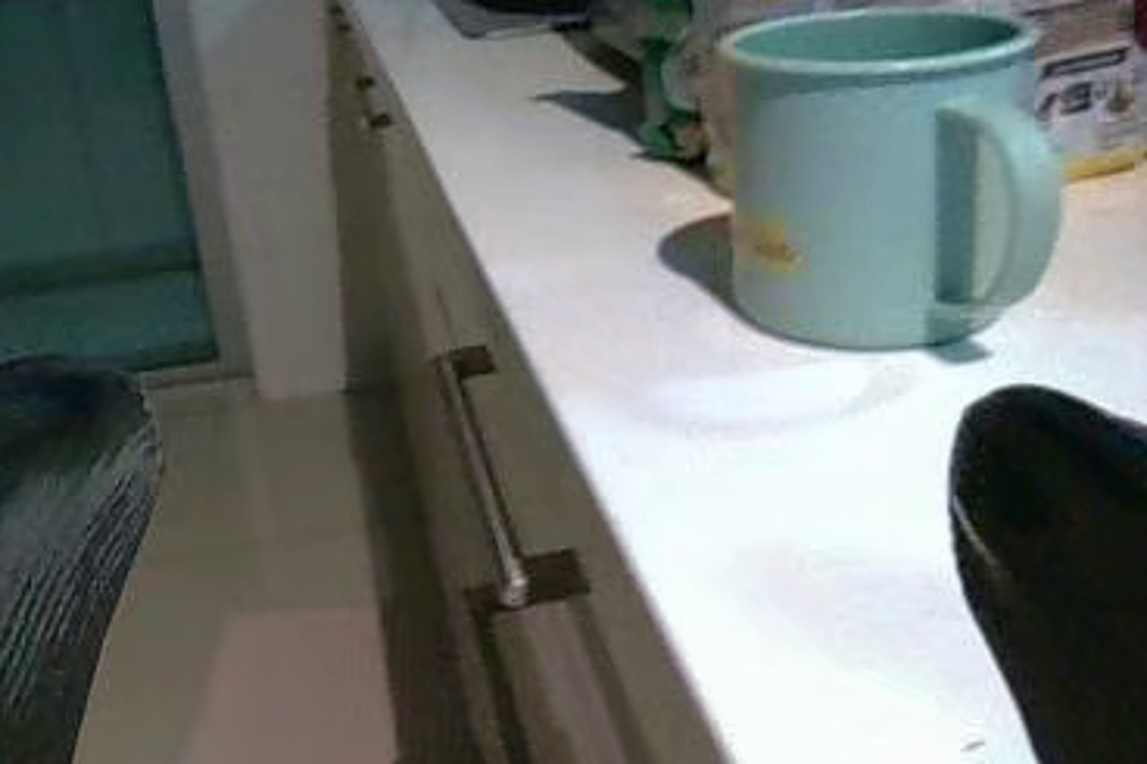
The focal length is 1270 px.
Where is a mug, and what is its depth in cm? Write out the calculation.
Location: (896, 166)
Opposite edges: (737, 186), (1061, 169)
Span in the image = sqrt((1061 - 737)^2 + (186 - 169)^2) = 324 px
Actual span ≈ 8.7 cm
Depth = focal length * actual span / span in the image = 1270 * 8.7 / 324 = 34.1 cm
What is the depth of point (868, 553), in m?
0.256
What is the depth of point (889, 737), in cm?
20.7
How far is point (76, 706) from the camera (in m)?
0.083
